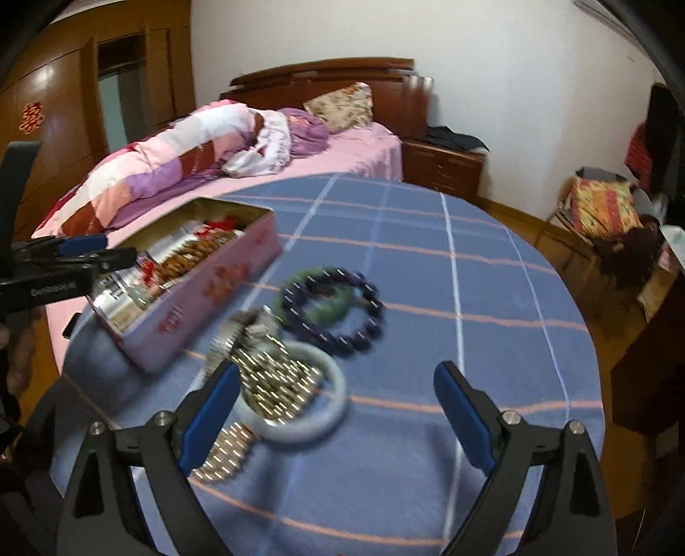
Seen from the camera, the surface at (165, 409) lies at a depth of 15 centimetres.
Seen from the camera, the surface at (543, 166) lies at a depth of 130 centimetres.
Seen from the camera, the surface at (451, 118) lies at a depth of 146 centimetres.
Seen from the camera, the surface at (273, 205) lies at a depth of 36 centimetres.
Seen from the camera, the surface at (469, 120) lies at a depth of 140 centimetres.
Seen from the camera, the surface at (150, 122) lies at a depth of 188 centimetres.
